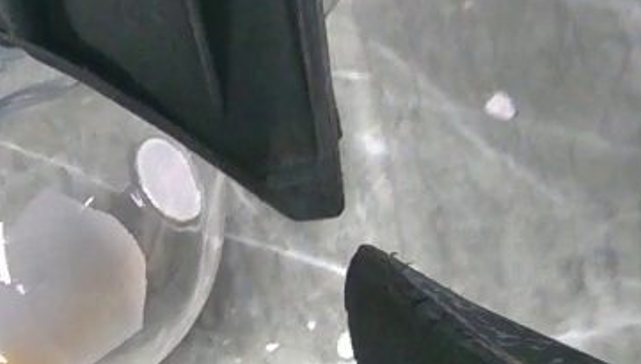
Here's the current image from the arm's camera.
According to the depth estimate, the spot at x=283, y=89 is 16.6 cm from the camera.
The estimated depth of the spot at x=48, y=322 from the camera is 19.4 cm.
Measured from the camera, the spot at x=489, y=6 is 31.5 cm away.
